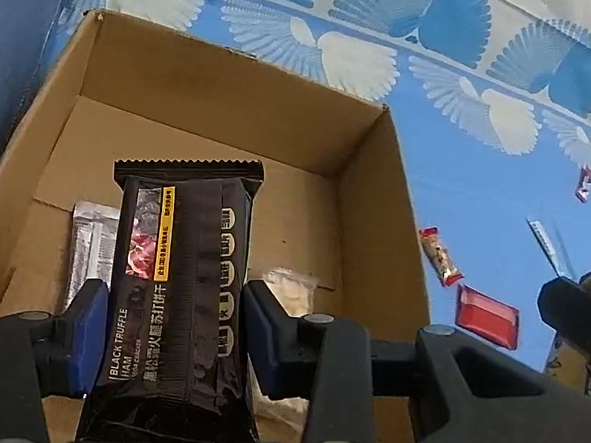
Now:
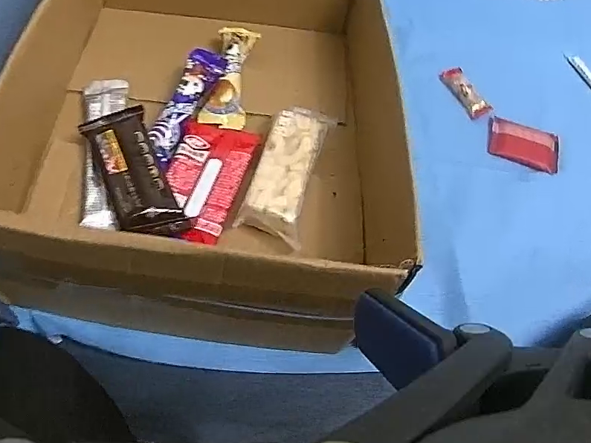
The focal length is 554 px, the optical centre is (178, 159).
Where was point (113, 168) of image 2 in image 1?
hidden
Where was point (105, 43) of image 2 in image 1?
[79, 144]
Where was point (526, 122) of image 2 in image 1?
[491, 294]
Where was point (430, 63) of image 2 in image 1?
hidden
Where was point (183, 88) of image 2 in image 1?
hidden
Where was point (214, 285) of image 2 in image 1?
out of view
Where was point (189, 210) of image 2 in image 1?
hidden
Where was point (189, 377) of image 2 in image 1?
out of view
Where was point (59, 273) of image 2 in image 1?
out of view
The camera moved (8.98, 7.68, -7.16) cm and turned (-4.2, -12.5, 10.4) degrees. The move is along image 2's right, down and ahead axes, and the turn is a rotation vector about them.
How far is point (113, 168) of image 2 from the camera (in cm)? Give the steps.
Same point in image 1: hidden, so can't triangulate
Estimated depth ≈ 42.5 cm
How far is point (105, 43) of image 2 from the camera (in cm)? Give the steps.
Same point in image 1: (79, 144)
Lens distortion: small
With the camera's turn undone = (79, 144) rotated by (4.2, 12.5, -10.4) degrees = (195, 111)
Parallax in x = 195 − 105 = 90 px
Pixels from centre = 195 − 178 = 17 px
Depth = (focal length × move right − pixels from centre × move ahead) / parallax = (554 × 8.98 − 17 × (-7.16)) / 90 = (4974.92 − (-121.72)) / 90 = 5096.64 / 90 = 56.6 cm
